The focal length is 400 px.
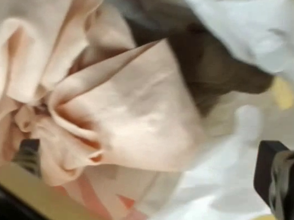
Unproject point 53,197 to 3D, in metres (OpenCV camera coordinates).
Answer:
(-0.024, 0.023, 0.101)

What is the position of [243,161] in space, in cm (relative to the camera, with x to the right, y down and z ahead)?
(5.6, 3.1, 25.8)

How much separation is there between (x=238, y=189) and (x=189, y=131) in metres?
0.045

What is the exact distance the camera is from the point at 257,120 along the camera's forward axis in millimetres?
253

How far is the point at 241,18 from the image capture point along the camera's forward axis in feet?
0.696

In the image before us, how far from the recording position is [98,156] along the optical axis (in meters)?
0.267

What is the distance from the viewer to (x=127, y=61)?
259mm

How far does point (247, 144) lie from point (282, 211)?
0.332 feet

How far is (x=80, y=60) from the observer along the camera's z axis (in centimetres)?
25.7

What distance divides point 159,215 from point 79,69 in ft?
0.357

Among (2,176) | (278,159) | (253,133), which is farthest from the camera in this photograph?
(253,133)

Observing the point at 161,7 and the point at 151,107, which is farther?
the point at 161,7

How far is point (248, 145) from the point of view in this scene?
0.254 meters

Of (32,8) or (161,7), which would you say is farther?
(161,7)

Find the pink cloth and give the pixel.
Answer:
[60, 40]

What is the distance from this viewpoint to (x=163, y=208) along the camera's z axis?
27.0 cm

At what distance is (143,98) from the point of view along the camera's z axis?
0.259 metres

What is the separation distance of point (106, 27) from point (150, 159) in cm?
9.0
